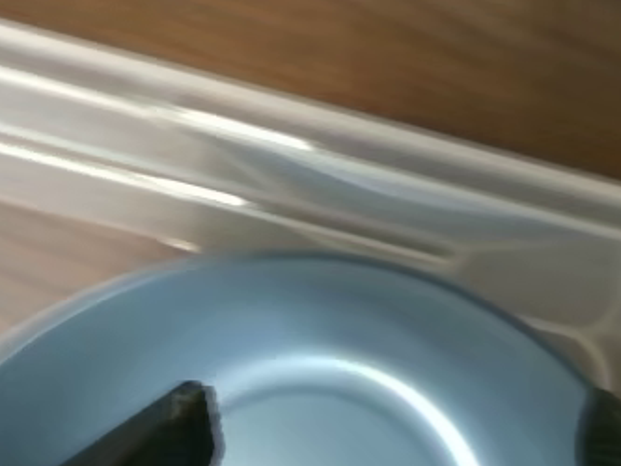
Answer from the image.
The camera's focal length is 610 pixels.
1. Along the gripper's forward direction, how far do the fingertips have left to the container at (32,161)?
~129 mm
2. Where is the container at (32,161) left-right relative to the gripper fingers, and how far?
left by 127 mm
